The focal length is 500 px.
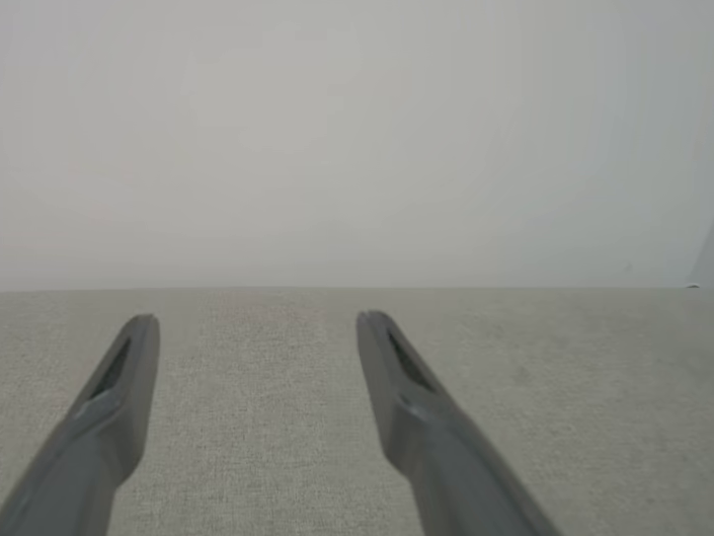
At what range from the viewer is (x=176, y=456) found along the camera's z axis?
0.889ft

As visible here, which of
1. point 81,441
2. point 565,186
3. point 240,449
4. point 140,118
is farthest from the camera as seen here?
point 565,186

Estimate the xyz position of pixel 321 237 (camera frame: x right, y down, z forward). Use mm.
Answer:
(-45, -39, 640)

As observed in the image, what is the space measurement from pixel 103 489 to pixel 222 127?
1.721 ft

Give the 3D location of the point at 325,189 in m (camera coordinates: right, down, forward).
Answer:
(-0.038, -0.096, 0.614)

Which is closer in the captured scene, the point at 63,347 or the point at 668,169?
the point at 63,347

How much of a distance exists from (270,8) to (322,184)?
205 mm

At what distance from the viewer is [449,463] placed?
0.075m

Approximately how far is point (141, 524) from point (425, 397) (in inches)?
8.47

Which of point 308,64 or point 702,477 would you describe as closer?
point 702,477

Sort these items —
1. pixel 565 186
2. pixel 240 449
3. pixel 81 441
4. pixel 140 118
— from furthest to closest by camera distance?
1. pixel 565 186
2. pixel 140 118
3. pixel 240 449
4. pixel 81 441

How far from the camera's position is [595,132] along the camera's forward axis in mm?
672

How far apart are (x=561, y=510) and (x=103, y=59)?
1.768 feet

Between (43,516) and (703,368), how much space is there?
1.532 ft

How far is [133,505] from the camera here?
9.47 inches

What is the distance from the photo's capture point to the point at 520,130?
64.4 cm

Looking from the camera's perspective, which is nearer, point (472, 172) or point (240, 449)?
point (240, 449)

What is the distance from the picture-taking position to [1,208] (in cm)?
51.6

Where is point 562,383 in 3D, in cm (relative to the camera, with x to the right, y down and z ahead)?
(13.8, 7.9, 37.5)

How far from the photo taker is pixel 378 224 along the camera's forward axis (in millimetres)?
654

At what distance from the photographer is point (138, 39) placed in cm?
47.8

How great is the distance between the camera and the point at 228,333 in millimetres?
387

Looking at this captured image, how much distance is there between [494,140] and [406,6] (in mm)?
196
